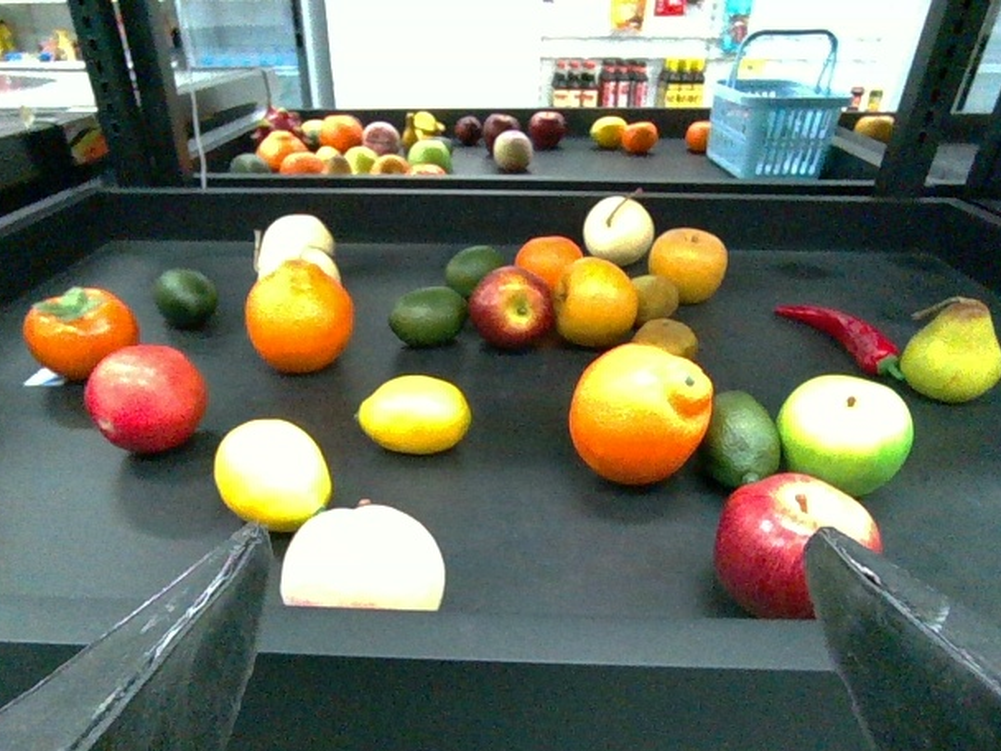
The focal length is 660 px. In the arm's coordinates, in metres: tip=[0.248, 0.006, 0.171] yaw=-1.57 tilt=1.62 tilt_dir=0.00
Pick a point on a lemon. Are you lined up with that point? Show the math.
Lemon: pixel (414, 415)
Spot straight below the gripper: below the image
Error right in the image ≈ -0.061 m
Error up in the image ≈ 0.348 m
Image right, in the arm's axes = (cos(yaw), sin(yaw)) = (cos(-1.57), sin(-1.57)) = (0.001, -1.000)
Image up, in the arm's axes = (-sin(yaw), cos(yaw)) = (1.000, 0.001)
Move = error right · image right + error up · image up = -0.061 · (0.001, -1.000) + 0.348 · (1.000, 0.001) = (0.348, 0.061) m
New position = tip + move = (0.248, 0.006) + (0.348, 0.061) = (0.596, 0.067) m
Length of the move = √(0.348² + 0.061²) = 0.353 m
Lined up (within 0.02 m)? 0.353 ≥ 0.02, so no
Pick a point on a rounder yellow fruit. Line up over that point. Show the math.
Rounder yellow fruit: pixel (270, 475)
Spot straight below the gripper: below the image
Error right in the image ≈ -0.145 m
Error up in the image ≈ 0.270 m
Image right, in the arm's axes = (cos(yaw), sin(yaw)) = (cos(-1.57), sin(-1.57)) = (0.001, -1.000)
Image up, in the arm's axes = (-sin(yaw), cos(yaw)) = (1.000, 0.001)
Move = error right · image right + error up · image up = -0.145 · (0.001, -1.000) + 0.270 · (1.000, 0.001) = (0.270, 0.145) m
New position = tip + move = (0.248, 0.006) + (0.270, 0.145) = (0.518, 0.151) m
Length of the move = √(0.270² + 0.145²) = 0.306 m
Lined up before the move (within 0.02 m)? 0.306 ≥ 0.02, so no
